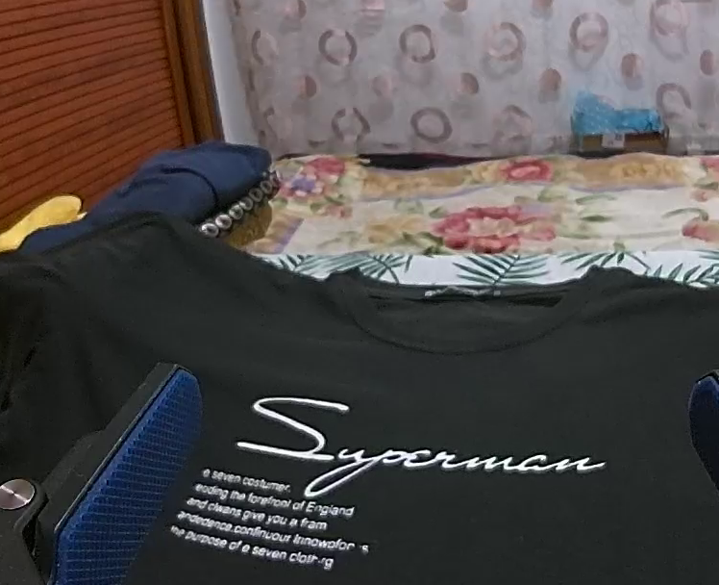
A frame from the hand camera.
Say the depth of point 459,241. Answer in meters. 1.16 m
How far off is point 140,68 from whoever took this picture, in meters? 1.24 m
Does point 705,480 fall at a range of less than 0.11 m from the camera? no
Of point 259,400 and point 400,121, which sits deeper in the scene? point 400,121
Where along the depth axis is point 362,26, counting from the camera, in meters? 2.06 m
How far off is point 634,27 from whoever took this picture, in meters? 1.76 m
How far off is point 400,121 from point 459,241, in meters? 1.17 m
